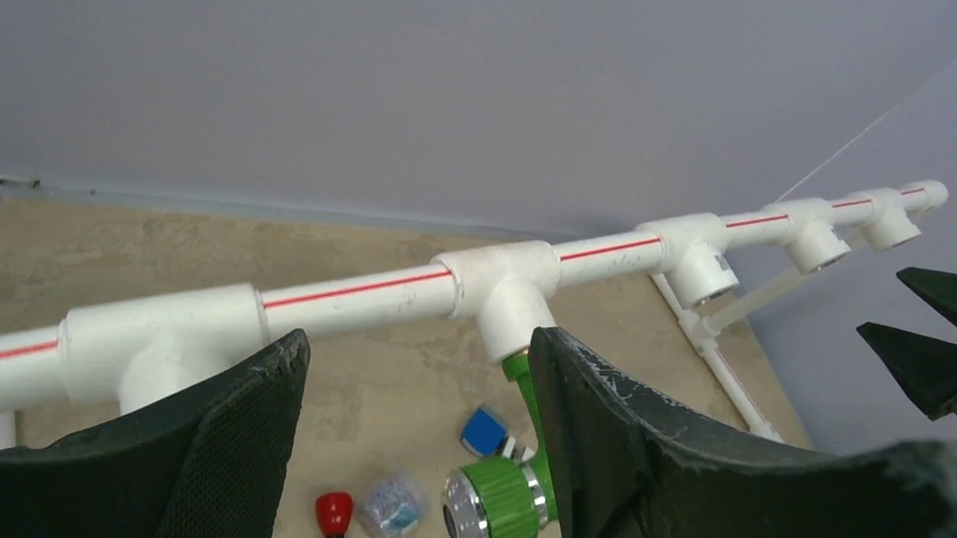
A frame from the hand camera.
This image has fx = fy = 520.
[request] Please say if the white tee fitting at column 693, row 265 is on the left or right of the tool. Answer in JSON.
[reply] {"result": "right"}
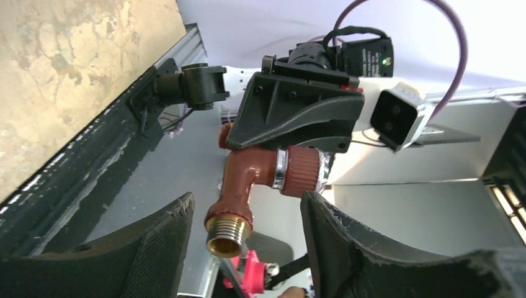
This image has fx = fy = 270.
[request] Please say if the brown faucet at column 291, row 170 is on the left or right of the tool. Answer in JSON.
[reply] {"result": "right"}
